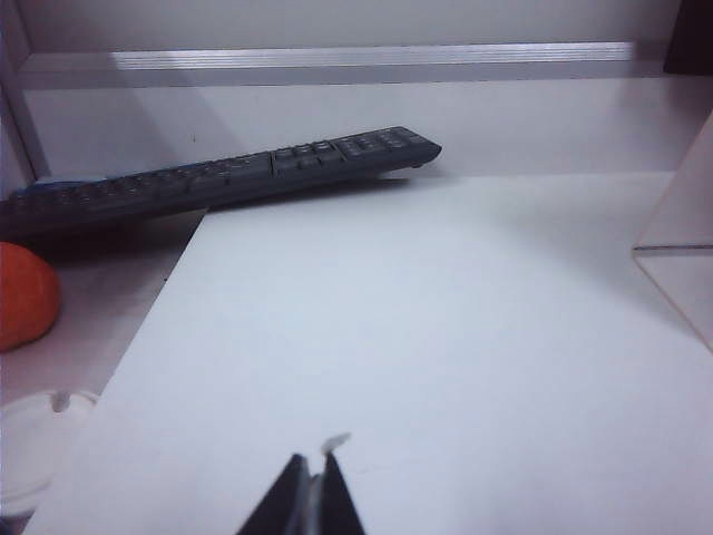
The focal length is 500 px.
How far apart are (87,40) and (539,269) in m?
0.487

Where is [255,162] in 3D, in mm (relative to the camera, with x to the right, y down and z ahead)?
(-103, -100, 473)

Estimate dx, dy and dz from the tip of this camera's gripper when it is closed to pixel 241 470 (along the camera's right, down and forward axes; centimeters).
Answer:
(-4.3, 4.7, 11.9)

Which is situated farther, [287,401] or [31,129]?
[31,129]

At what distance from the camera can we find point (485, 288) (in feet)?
1.090

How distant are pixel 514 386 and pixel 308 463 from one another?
0.109m

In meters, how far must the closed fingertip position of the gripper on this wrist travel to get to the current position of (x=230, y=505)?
0.127

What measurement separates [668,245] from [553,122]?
9.66 inches

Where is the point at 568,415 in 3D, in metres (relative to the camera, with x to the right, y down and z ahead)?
(0.095, 0.068, 0.238)

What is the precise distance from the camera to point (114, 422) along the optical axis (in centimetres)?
23.7

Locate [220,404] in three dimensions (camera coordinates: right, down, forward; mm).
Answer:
(-71, 66, 247)

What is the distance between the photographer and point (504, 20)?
0.516 m

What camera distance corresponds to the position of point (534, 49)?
51.6 cm

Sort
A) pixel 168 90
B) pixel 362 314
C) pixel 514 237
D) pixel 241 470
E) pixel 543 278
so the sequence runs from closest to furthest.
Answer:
pixel 241 470
pixel 362 314
pixel 543 278
pixel 514 237
pixel 168 90

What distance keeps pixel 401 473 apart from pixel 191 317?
0.164 m

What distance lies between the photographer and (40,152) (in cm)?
54.6

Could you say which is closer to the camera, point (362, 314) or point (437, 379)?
point (437, 379)

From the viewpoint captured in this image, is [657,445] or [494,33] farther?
[494,33]

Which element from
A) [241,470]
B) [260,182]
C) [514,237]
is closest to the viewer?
[241,470]

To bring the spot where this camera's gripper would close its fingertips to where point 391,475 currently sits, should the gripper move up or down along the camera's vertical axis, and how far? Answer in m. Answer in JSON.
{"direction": "down", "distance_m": 0.048}

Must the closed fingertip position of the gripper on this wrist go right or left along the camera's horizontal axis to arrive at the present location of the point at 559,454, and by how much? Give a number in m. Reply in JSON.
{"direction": "right", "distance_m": 0.093}

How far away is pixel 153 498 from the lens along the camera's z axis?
0.666 ft

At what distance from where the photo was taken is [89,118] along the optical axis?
0.531m

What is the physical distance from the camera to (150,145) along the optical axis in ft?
1.799

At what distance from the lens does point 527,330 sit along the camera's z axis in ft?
0.959

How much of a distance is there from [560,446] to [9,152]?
1.873 ft

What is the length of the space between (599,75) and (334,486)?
1.836 ft
